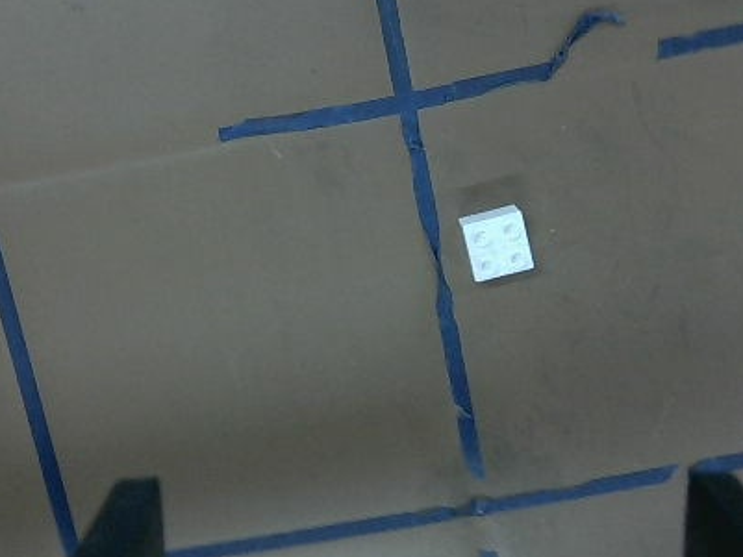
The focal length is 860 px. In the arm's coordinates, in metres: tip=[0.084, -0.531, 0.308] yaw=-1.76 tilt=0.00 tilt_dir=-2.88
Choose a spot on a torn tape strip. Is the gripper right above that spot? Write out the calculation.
Torn tape strip: pixel (575, 39)
Where the gripper would land: (378, 225)
Gap right in the picture ≈ 0.105 m
Gap up in the picture ≈ 0.097 m
Picture right, in the arm's axes = (cos(yaw), sin(yaw)) = (cos(-1.76), sin(-1.76)) = (-0.188, -0.982)
Picture up, in the arm's axes = (-sin(yaw), cos(yaw)) = (0.982, -0.188)
Move = gap right × picture right + gap up × picture up = 0.105 × (-0.188, -0.982) + 0.097 × (0.982, -0.188) = (0.076, -0.121) m
Goal = tip + move = (0.084, -0.531) + (0.076, -0.121) = (0.160, -0.652) m
Length of the move = √(0.076² + (-0.121)²) = 0.143 m
Lined up (within 0.02 m)? 0.143 ≥ 0.02, so no
